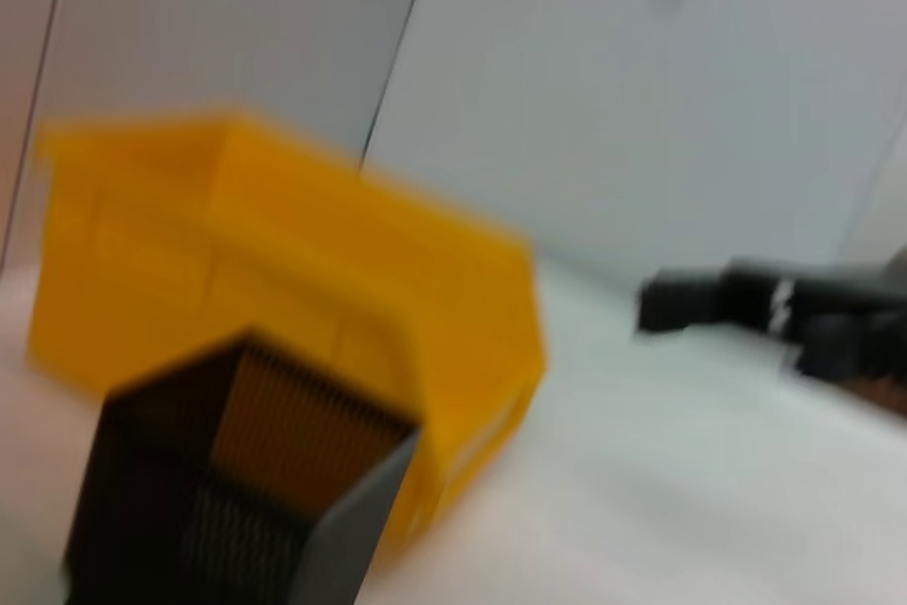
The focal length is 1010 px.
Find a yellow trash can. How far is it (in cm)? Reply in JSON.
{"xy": [195, 230], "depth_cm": 42.2}
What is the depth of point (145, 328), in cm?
44.8
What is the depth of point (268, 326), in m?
0.417
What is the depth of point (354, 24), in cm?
77.9
